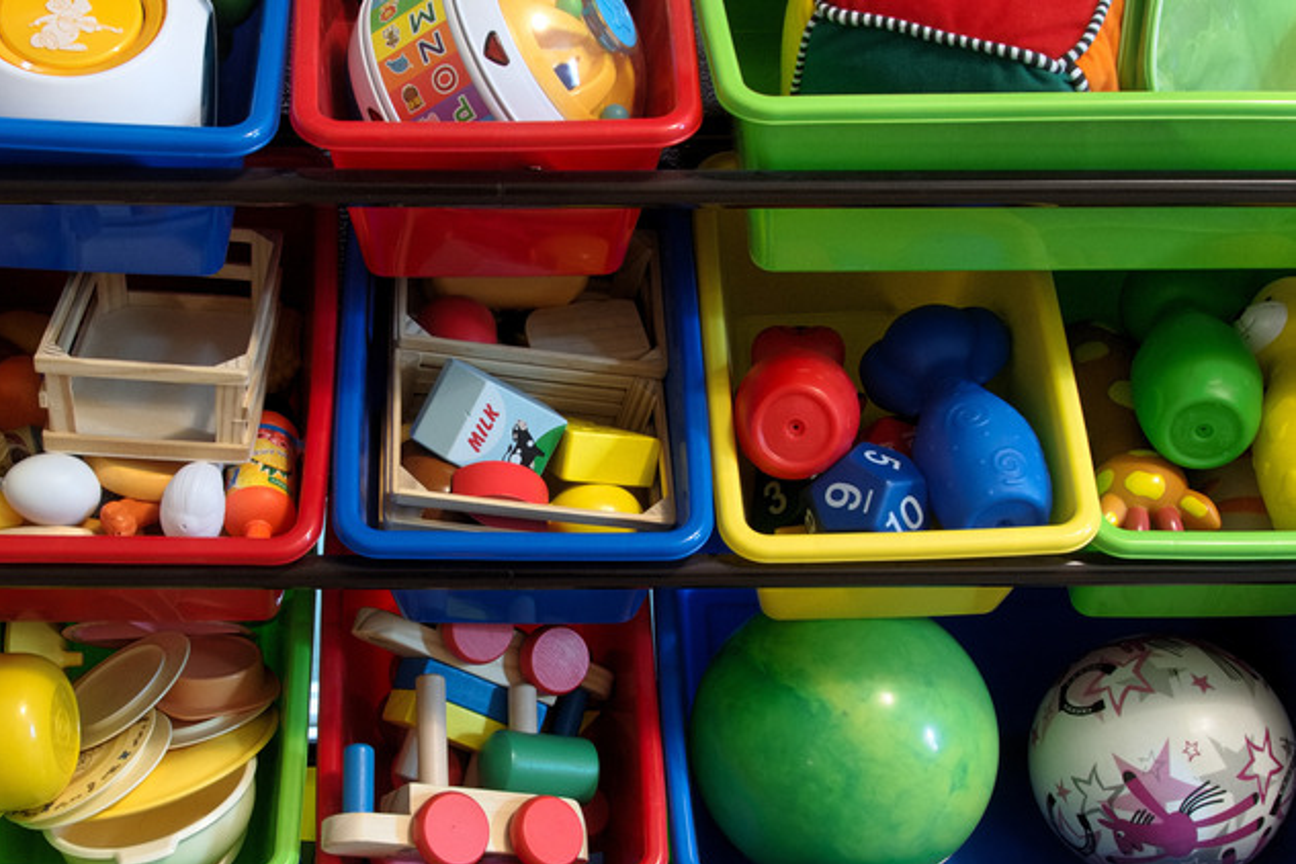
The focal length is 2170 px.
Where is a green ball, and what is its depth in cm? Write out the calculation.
Position in the image: (842, 744)
Edges: (695, 731), (994, 760)
Size in the image = √((994 − 695)² + (760 − 731)²) = 300 px
True size ≈ 16.8 cm
Distance from the camera = focal length × true size / size in the image = 2170 × 16.8 / 300 = 121.5 cm
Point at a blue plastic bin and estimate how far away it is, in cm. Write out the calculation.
Position in the image: (512, 543)
Edges: (336, 473), (705, 457)
Size in the image = √((705 − 336)² + (473 − 457)²) = 369 px
True size ≈ 19.9 cm
Distance from the camera = focal length × true size / size in the image = 2170 × 19.9 / 369 = 117.0 cm
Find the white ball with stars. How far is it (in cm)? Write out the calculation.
Position in the image: (1161, 756)
Edges: (1030, 742), (1292, 770)
Size in the image = √((1292 − 1030)² + (770 − 742)²) = 263 px
True size ≈ 15.0 cm
Distance from the camera = focal length × true size / size in the image = 2170 × 15.0 / 263 = 123.8 cm
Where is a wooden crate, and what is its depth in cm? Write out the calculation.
Position in the image: (553, 394)
Edges: (381, 447), (668, 437)
Size in the image = √((668 − 381)² + (447 − 437)²) = 287 px
True size ≈ 16.0 cm
Distance from the camera = focal length × true size / size in the image = 2170 × 16.0 / 287 = 121.0 cm
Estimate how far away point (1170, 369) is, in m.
1.184
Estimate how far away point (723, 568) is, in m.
1.143
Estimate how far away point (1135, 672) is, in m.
1.249
